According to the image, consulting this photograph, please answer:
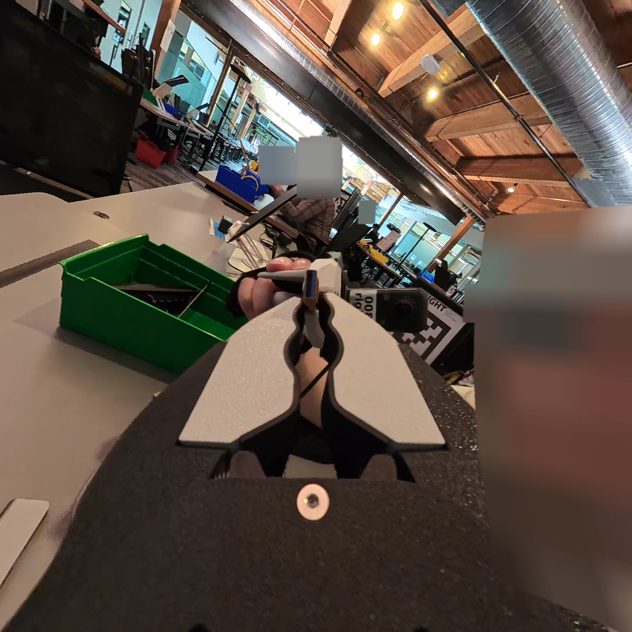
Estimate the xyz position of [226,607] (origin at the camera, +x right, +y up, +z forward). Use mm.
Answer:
(-13, -42, 38)

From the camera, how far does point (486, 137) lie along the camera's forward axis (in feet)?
15.719

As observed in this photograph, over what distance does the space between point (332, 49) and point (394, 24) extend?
1.442 meters

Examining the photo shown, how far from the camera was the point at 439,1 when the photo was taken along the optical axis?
6.245 ft

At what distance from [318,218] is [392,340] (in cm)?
223.4

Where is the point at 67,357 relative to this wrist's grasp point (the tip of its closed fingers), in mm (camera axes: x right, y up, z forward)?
(-320, -63, 198)

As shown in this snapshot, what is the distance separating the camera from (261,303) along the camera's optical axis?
235mm

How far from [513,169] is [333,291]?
20.580 feet

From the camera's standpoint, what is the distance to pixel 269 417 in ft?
0.225

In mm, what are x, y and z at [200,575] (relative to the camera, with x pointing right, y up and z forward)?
(-18, -40, 41)

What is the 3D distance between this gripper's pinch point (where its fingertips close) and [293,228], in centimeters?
198.4

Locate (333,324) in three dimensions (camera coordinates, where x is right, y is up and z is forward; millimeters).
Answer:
(7, -3, 104)

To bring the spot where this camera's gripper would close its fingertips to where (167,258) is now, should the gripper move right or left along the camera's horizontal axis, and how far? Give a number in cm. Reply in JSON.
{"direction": "left", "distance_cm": 29.5}

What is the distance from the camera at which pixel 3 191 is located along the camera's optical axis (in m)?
0.933

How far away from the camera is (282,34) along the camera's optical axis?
4.369 meters

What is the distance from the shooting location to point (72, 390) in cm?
31.6

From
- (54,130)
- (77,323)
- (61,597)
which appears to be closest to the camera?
(61,597)

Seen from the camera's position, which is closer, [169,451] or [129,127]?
[169,451]

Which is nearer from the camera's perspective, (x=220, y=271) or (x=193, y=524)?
(x=193, y=524)

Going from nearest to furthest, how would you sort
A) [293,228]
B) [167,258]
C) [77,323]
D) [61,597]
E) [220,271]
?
1. [61,597]
2. [77,323]
3. [167,258]
4. [220,271]
5. [293,228]

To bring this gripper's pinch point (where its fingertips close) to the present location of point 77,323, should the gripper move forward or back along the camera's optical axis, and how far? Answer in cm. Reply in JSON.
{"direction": "forward", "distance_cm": 22.5}

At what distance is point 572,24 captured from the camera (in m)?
1.689

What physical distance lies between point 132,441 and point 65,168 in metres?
1.680

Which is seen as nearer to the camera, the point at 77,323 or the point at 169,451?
the point at 169,451

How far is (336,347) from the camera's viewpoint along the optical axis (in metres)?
0.096

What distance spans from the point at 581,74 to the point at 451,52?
1.809 meters

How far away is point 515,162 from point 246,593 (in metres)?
6.510
